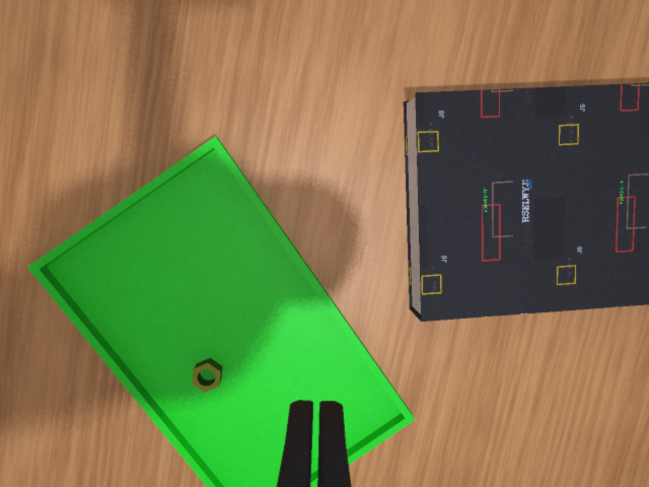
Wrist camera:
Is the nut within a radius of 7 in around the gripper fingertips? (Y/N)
N
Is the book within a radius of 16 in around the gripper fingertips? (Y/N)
Y
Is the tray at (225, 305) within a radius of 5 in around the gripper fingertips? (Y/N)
N
